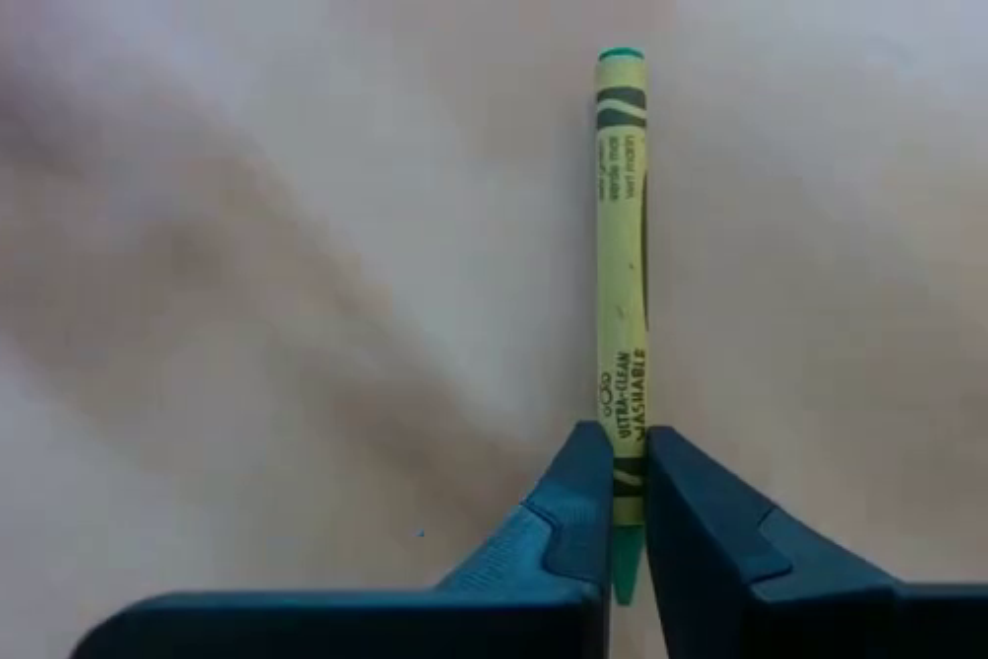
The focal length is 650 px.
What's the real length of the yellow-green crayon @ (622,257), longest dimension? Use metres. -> Around 0.094 metres long.
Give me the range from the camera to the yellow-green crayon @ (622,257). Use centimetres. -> 10.4 centimetres.
